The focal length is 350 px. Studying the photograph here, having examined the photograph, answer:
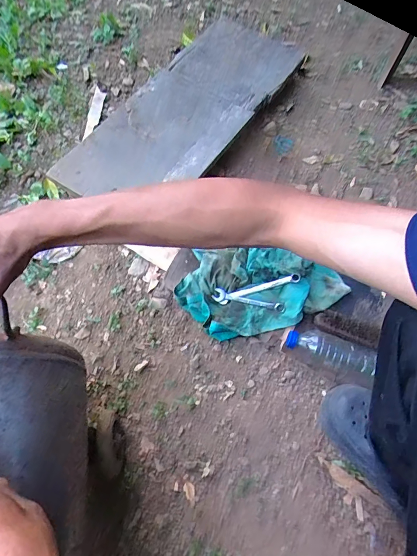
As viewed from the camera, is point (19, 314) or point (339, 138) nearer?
point (19, 314)

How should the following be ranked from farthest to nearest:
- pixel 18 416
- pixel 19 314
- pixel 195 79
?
pixel 195 79 → pixel 19 314 → pixel 18 416

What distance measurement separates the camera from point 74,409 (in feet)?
1.40

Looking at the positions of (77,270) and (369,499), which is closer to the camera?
(369,499)

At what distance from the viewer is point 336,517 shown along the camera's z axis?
570 mm

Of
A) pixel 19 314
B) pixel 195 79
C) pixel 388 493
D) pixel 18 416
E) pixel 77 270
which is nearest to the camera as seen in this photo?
pixel 18 416

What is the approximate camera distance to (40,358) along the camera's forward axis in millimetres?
406

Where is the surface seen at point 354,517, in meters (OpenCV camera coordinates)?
(0.236, 0.386, 0.569)

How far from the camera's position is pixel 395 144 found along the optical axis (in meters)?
0.91

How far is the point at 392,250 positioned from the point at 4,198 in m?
0.82

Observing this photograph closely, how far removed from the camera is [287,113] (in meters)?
0.96

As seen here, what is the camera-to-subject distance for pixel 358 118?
0.96 metres

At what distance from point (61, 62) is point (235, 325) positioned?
0.89 m

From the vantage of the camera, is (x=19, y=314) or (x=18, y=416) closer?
(x=18, y=416)

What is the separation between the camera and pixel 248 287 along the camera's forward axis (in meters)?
0.72

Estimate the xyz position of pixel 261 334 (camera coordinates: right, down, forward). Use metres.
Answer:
(0.104, 0.112, 0.693)

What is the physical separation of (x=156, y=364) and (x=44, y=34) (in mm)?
1014

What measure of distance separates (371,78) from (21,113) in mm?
966

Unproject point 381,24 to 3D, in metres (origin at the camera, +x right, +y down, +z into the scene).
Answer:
(0.521, -0.763, 1.060)

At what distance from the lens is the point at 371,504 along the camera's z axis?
576mm

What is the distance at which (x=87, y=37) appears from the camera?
1.03 m

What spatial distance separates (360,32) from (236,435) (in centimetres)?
112.4

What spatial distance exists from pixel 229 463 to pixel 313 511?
0.15 metres
